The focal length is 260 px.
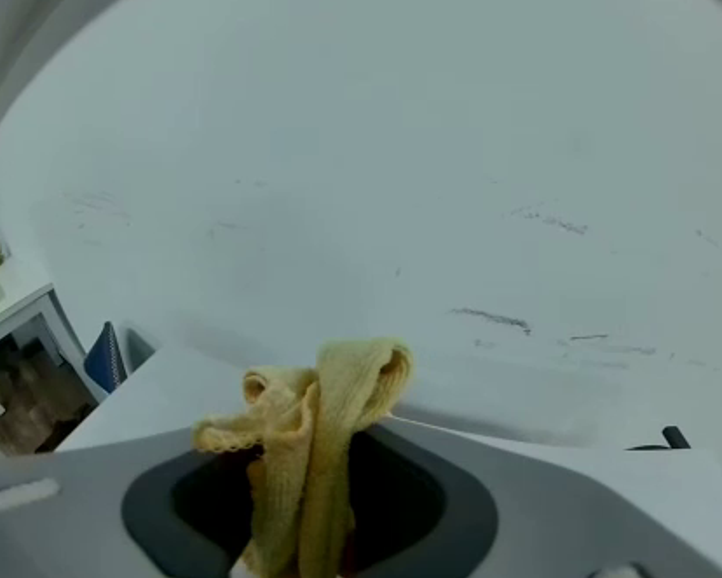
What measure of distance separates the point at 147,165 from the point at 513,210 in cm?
39.7

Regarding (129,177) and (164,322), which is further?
(164,322)

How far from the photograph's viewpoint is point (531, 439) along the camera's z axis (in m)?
0.300

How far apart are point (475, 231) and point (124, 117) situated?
42.5cm

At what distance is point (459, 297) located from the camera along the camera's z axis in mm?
239

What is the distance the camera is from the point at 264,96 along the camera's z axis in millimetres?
188

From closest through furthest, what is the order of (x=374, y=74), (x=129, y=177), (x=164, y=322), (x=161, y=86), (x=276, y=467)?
(x=276, y=467) < (x=374, y=74) < (x=161, y=86) < (x=129, y=177) < (x=164, y=322)

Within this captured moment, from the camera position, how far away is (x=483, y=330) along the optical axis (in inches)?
9.76

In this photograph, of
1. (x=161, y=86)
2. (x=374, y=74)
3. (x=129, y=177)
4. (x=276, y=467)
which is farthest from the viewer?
(x=129, y=177)

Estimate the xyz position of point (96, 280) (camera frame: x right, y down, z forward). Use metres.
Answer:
(-0.562, -0.017, 0.394)

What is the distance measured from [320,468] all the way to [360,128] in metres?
0.219

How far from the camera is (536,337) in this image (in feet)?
0.782

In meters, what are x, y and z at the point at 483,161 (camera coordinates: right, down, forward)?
(0.095, -0.094, 0.183)

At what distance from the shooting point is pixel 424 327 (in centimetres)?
26.1

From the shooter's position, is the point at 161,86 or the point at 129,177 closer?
the point at 161,86

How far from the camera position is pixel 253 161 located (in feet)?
0.718

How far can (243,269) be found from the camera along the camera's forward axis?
11.05 inches

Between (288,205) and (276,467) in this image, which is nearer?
(276,467)

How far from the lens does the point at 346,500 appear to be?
86 millimetres

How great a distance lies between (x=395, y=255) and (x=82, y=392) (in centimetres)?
173.0

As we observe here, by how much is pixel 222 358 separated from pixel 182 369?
256 millimetres

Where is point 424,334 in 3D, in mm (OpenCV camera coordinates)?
(65, 45, 265)

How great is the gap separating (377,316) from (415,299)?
4.4 centimetres
